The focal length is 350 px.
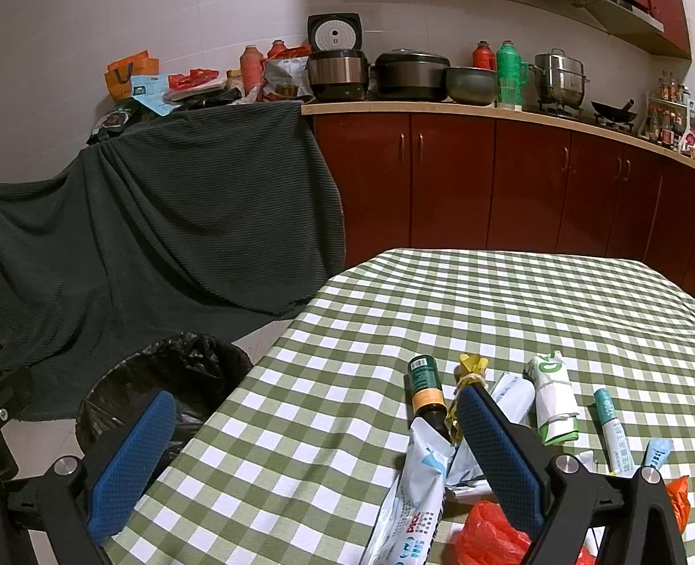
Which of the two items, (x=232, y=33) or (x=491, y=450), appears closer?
(x=491, y=450)

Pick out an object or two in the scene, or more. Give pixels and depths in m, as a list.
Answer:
- white-blue pouch (409, 508): 0.163 m
- green checked tablecloth (509, 299): 0.384 m
- white-green packet (552, 395): 0.213 m
- yellow wrapper (471, 367): 0.255 m
- dark bottle (426, 392): 0.230 m
- red plastic bag (491, 549): 0.123 m

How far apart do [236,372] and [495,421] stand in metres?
0.354

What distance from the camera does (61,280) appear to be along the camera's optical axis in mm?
1064

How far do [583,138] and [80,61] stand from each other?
269.5 cm

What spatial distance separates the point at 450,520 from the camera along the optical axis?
16.6cm

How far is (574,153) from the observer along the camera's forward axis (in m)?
1.186

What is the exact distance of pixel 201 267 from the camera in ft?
4.346

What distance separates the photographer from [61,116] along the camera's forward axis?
1.444 meters

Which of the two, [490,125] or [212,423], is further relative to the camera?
[490,125]

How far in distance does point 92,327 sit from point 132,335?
0.180 metres

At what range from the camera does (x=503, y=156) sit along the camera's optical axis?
1.212 meters

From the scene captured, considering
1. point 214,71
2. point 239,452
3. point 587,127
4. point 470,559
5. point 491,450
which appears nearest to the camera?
point 491,450

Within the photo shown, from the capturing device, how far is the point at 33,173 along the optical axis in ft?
5.142

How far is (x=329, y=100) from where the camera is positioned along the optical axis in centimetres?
123.5

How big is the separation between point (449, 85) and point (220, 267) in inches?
46.74

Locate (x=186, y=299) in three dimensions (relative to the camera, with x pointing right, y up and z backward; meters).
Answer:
(-0.677, -0.067, -1.367)

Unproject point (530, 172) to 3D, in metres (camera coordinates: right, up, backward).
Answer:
(0.751, 0.449, -1.234)
